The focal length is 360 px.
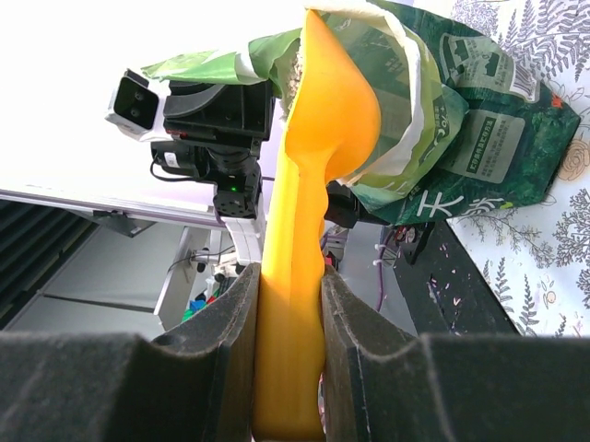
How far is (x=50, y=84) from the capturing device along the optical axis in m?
0.74

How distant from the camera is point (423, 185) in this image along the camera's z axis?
270mm

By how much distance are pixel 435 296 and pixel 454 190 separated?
0.540ft

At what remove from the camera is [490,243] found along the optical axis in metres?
0.30

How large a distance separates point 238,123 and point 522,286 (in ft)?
0.90

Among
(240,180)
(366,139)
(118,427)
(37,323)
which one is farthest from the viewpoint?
(37,323)

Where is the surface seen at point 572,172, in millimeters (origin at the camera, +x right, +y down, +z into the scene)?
(179, -34, 231)

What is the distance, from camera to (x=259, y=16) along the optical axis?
2.209 ft

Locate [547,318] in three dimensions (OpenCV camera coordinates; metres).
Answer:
(0.164, 0.061, 0.233)

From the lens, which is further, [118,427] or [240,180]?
[240,180]

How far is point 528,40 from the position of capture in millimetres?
295

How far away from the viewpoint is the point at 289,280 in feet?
0.40

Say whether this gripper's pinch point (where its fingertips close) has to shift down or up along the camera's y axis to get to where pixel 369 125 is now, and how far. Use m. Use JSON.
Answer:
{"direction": "up", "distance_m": 0.067}

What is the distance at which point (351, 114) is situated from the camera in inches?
6.52

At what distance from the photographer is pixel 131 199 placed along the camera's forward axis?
863 millimetres

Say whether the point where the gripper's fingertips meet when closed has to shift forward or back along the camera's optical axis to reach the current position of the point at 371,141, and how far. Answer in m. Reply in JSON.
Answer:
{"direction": "forward", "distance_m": 0.027}

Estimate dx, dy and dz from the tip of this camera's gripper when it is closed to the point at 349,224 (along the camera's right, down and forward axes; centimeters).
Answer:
(7.6, -2.0, 34.9)

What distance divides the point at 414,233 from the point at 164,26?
60.0cm

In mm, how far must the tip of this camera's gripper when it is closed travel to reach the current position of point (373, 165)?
86

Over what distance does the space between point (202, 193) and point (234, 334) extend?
82.0 centimetres

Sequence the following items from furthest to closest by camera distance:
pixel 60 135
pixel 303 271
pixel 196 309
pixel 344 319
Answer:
pixel 196 309
pixel 60 135
pixel 303 271
pixel 344 319

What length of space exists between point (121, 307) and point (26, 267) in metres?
0.93

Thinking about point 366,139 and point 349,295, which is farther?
point 366,139

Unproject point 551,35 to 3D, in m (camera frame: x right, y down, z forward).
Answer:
(0.193, -0.143, 0.269)

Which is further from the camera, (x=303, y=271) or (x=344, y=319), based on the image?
(x=303, y=271)

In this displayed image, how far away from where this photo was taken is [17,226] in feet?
10.38

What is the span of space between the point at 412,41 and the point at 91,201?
856 millimetres
